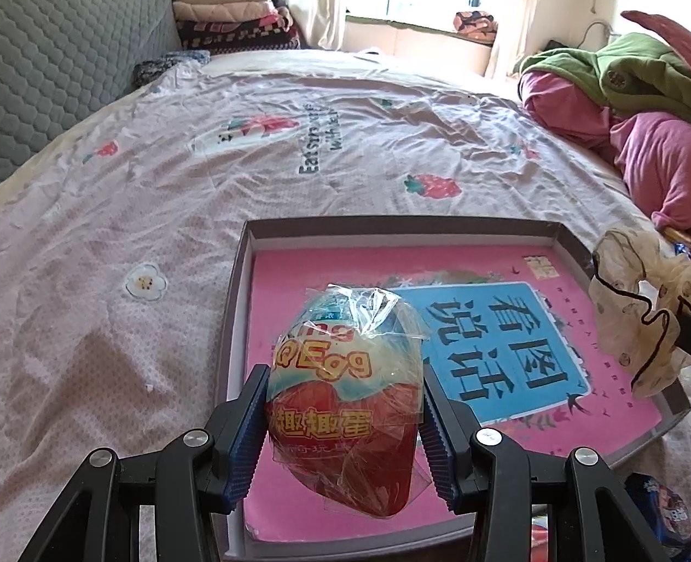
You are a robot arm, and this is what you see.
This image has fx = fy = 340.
Report the depth value at the bed @ column 105, row 217. Reply in plain English.
The bed @ column 105, row 217 sits about 0.266 meters away.

Out of the pink book @ column 297, row 502 and the spot at column 425, row 55, which is closer in? Reply in plain English.
Looks like the pink book @ column 297, row 502.

Is the shallow box @ column 237, row 303 at less than 0.1 meters from the camera? True or false?
False.

Guess how far the spot at column 394, row 351 is from the lens. Reply in plain English.
I'd estimate 0.096 meters.

If I'm looking through this camera, how far away is the spot at column 202, row 220? Reply in plain English.
The camera is 0.278 meters from the spot at column 202, row 220.

